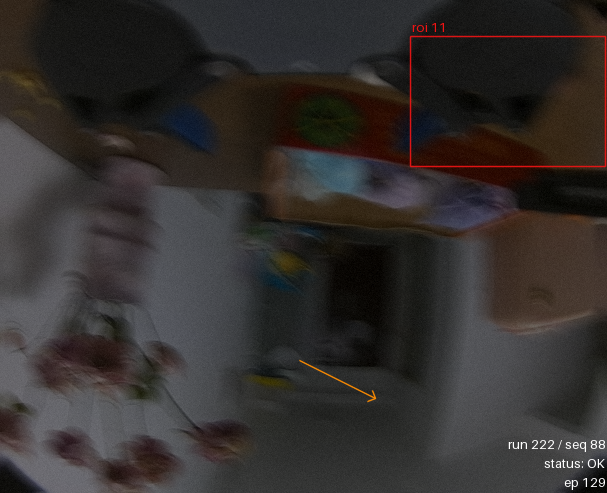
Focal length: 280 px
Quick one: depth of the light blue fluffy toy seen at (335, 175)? Approx. 0.28 meters
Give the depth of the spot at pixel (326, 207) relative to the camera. Approx. 0.44 meters
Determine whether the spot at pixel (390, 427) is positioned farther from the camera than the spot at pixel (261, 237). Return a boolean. True
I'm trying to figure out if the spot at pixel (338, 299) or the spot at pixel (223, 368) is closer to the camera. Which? The spot at pixel (223, 368)
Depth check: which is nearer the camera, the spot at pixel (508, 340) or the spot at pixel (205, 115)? The spot at pixel (205, 115)
